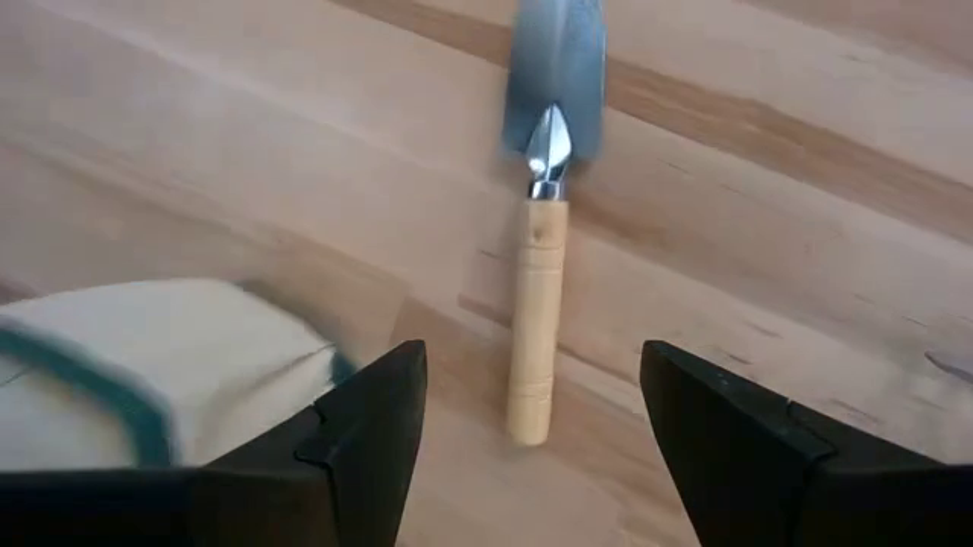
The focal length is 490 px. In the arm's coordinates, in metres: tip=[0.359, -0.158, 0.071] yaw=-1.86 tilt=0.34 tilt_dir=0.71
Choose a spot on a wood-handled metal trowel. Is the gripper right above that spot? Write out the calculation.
Wood-handled metal trowel: pixel (535, 289)
Spot straight below the gripper: (585, 286)
Error right in the picture: about -0.017 m
Error up in the picture: about 0.000 m
Picture right, in the arm's axes = (cos(yaw), sin(yaw)) = (cos(-1.86), sin(-1.86)) = (-0.285, -0.958)
Picture up, in the arm's axes = (-sin(yaw), cos(yaw)) = (0.958, -0.285)
Move = error right * picture right + error up * picture up = -0.017 * (-0.285, -0.958) + 0.000 * (0.958, -0.285) = (0.005, 0.016) m
Goal = tip + move = (0.359, -0.158) + (0.005, 0.016) = (0.364, -0.142) m
Distance to move = sqrt(0.005^2 + 0.016^2) = 0.017 m
Lined up (within 0.02 m)? 0.017 < 0.02, so yes
